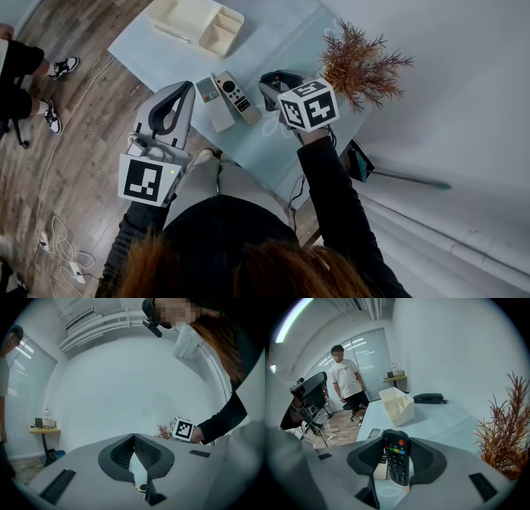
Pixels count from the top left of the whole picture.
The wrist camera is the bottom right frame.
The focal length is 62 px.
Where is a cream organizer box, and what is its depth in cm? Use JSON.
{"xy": [396, 405], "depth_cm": 30.9}
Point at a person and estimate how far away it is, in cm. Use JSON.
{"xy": [347, 381], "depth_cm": 85.1}
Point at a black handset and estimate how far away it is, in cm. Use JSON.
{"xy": [429, 398], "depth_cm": 36.2}
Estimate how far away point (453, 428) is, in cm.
20.6
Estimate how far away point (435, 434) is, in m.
0.212
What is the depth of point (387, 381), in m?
1.522
